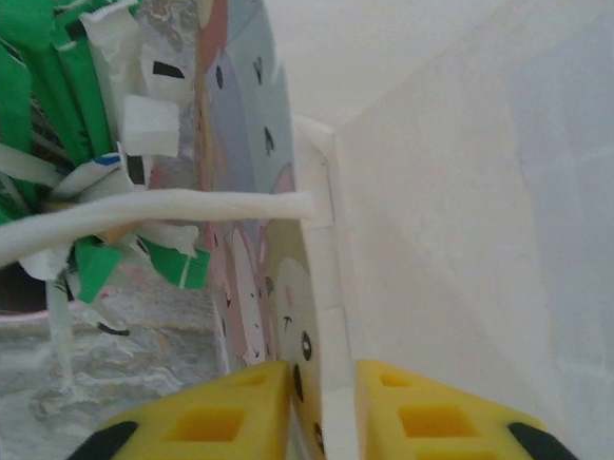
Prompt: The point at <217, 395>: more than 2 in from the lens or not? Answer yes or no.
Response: yes

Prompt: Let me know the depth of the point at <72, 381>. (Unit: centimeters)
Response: approx. 30.7 cm

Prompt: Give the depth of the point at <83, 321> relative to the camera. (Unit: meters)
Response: approx. 0.311 m

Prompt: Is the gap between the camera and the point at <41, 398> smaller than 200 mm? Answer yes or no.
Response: no

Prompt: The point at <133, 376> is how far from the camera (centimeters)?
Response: approx. 31.7 cm

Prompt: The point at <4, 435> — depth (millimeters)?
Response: approx. 296 mm

